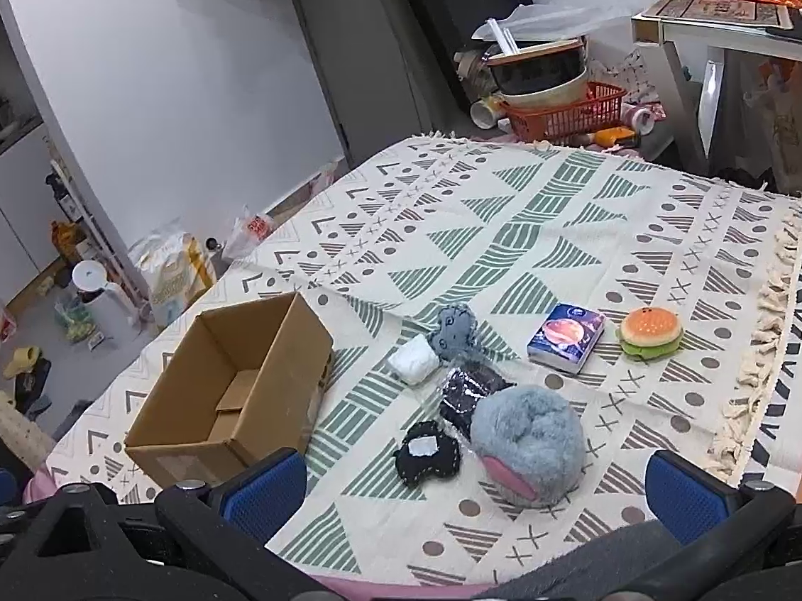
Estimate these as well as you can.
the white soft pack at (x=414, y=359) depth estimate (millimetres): 498
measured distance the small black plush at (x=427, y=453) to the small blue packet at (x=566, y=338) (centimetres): 16.2
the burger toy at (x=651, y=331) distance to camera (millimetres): 459
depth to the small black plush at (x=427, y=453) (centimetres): 42.5
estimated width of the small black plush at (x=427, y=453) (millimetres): 55
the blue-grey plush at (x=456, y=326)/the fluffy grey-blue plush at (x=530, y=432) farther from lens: blue-grey plush
